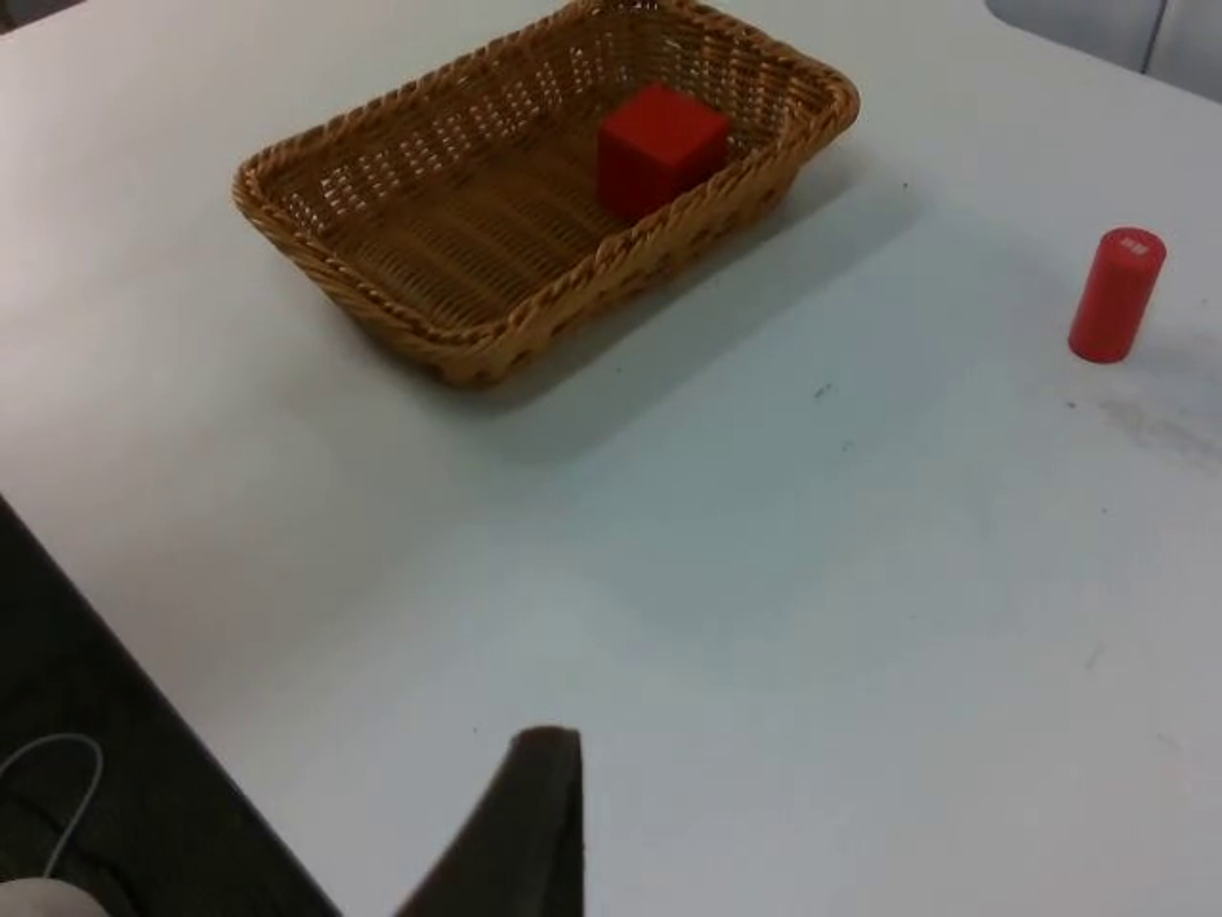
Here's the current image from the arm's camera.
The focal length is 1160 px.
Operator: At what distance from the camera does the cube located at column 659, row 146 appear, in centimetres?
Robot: Close to 58.5 cm.
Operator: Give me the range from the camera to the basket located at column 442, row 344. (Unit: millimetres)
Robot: The depth is 506 mm.
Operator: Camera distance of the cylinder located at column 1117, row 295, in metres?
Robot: Around 0.531 m.
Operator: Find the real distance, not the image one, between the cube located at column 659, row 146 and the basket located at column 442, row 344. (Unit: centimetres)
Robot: It comes to 16.7 cm.
